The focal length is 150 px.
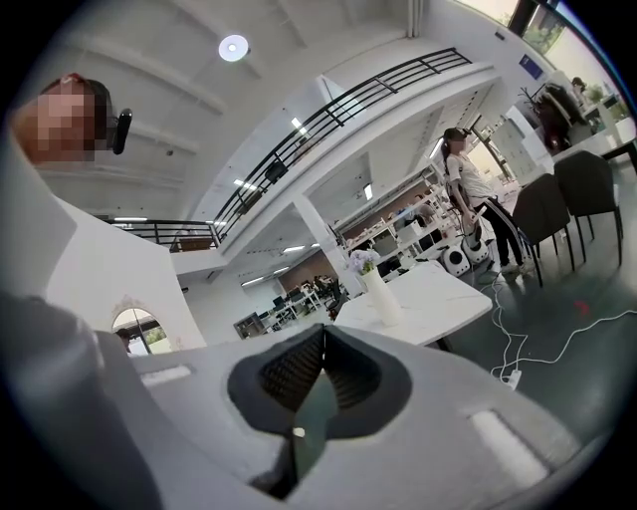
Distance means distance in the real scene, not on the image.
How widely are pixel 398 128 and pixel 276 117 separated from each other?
14.019 ft

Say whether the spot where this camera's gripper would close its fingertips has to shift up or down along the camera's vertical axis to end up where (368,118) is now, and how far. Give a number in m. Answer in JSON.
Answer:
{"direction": "up", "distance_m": 2.173}

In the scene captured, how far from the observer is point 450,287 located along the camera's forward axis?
49.6cm

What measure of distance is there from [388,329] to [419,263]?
1888 millimetres

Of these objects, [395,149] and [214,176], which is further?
[214,176]

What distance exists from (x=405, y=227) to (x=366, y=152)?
5.094 feet

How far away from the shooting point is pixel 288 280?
615.1 centimetres

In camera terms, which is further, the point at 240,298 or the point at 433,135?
the point at 240,298

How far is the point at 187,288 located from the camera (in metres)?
2.759

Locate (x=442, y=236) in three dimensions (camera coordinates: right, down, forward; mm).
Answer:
(2140, -272, 2276)

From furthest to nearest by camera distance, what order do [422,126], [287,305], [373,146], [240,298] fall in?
[287,305] → [240,298] → [422,126] → [373,146]

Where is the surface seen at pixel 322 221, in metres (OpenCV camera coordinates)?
(0.010, -0.501, 2.470)

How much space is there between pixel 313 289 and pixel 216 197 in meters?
5.718

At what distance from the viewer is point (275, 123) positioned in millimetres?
4159

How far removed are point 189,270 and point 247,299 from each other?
2416 millimetres

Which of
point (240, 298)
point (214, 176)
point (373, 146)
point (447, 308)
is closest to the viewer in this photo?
point (447, 308)

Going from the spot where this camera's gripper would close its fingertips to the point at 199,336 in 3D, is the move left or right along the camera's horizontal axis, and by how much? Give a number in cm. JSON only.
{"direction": "left", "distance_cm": 109.1}

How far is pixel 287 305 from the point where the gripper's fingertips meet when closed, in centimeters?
571.4

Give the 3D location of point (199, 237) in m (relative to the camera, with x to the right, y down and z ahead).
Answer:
(-3.168, -0.368, 3.264)

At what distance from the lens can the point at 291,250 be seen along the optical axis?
4.990 meters

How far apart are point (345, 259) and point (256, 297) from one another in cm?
377.3

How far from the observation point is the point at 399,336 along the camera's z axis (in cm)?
44.9

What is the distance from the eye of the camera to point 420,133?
281.3cm

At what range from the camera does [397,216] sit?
6.787ft

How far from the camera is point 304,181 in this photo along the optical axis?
7.937ft

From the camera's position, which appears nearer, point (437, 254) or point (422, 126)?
point (437, 254)

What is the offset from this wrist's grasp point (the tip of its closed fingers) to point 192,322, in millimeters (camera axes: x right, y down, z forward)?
(-1163, 582, 935)
